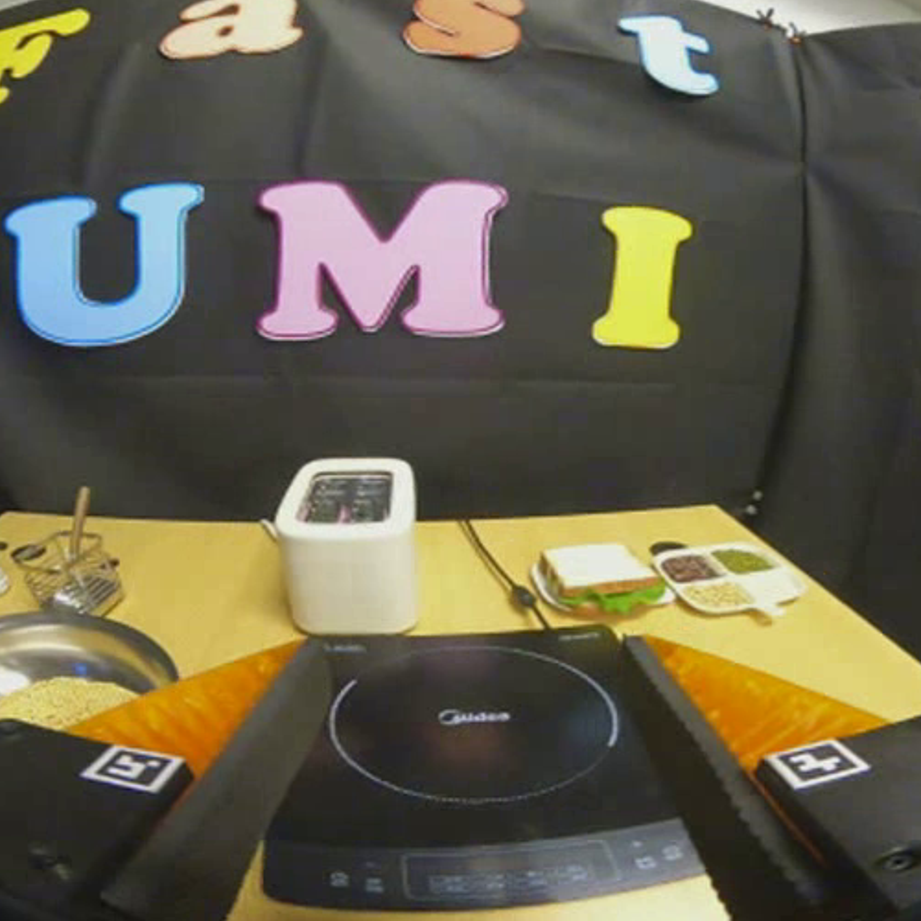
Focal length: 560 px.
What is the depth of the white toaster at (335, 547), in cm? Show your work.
Actual size ~ 11.9 cm
Edge pixels: (280, 550), (416, 544)
Apparent size = sqrt((416 - 280)**2 + (550 - 544)**2) = 136 px
Distance = focal length * actual size / apparent size = 560 * 11.9 / 136 = 49.0 cm
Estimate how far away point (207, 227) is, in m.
0.70
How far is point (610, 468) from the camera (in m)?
0.96
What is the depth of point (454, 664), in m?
0.42
